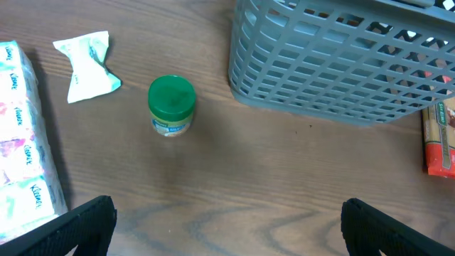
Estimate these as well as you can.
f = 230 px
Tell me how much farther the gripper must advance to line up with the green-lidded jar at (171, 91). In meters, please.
About 0.245 meters
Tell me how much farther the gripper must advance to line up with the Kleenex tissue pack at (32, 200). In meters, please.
About 0.124 meters
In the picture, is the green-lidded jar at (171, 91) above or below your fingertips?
Above
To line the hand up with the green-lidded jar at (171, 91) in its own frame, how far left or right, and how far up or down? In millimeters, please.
Left: 80 millimeters, down: 24 millimeters
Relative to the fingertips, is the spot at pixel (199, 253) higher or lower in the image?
Lower
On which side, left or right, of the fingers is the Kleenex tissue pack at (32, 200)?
Left
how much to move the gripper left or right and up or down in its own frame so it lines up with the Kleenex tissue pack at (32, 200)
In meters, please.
Left: 0.221 meters, down: 0.114 meters
